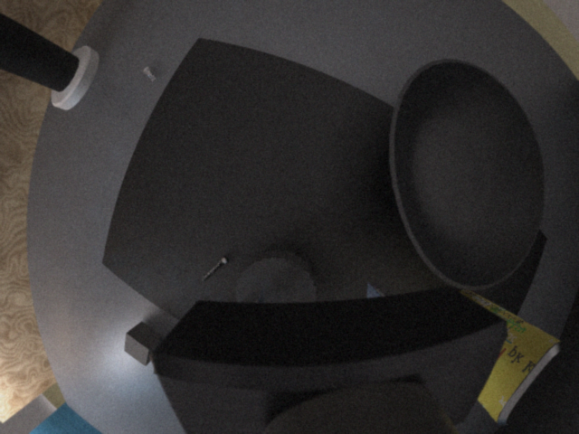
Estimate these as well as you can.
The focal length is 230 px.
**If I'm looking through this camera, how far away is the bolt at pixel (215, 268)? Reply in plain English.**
The camera is separated from the bolt at pixel (215, 268) by 0.170 metres.

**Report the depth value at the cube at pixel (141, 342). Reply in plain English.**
In camera coordinates, the cube at pixel (141, 342) has a depth of 0.159 metres.

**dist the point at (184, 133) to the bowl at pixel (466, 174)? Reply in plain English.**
The straight-line distance between the point at (184, 133) and the bowl at pixel (466, 174) is 0.247 metres.

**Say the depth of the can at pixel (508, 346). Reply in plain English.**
The camera sees the can at pixel (508, 346) at a depth of 0.077 metres.

